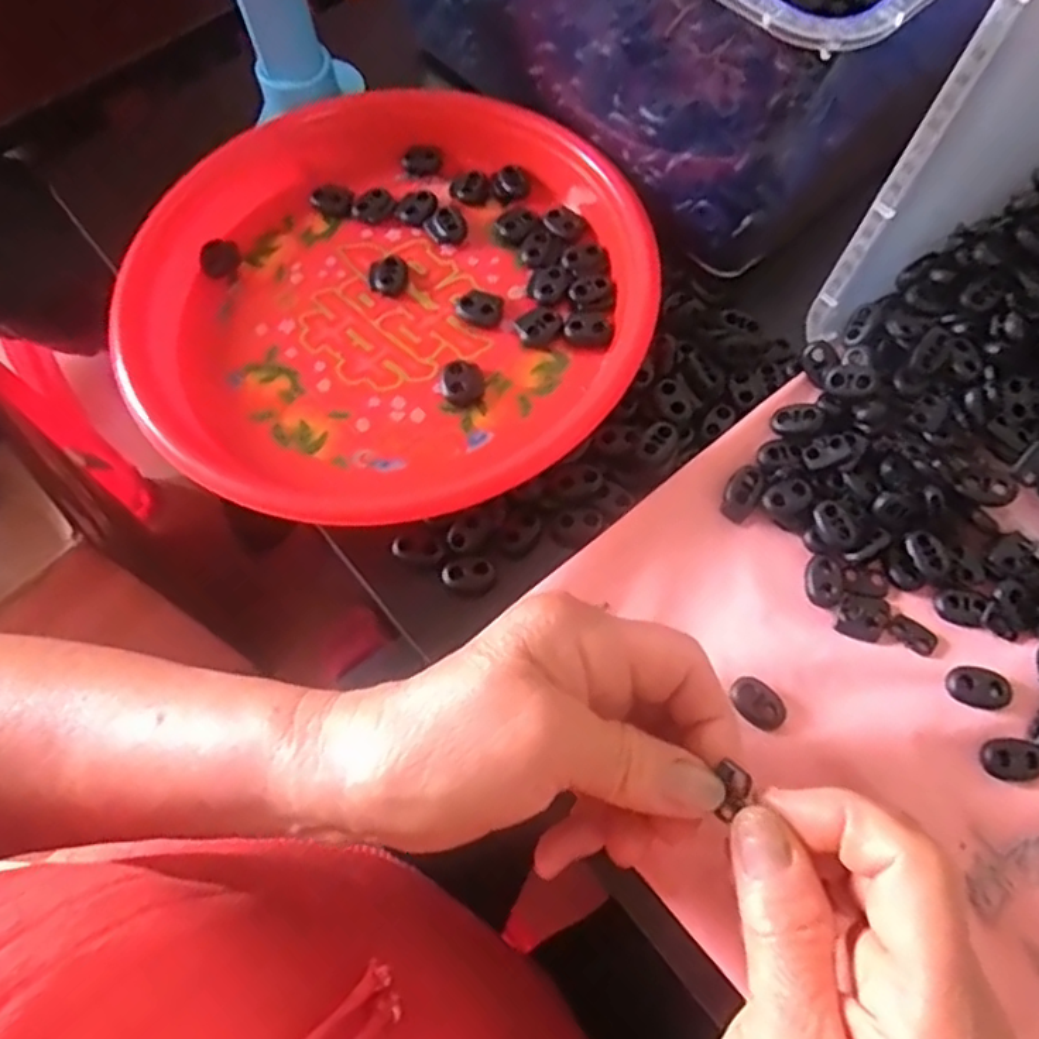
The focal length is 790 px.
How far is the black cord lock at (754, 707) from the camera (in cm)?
29.9
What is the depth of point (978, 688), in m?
0.292
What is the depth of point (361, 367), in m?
0.339
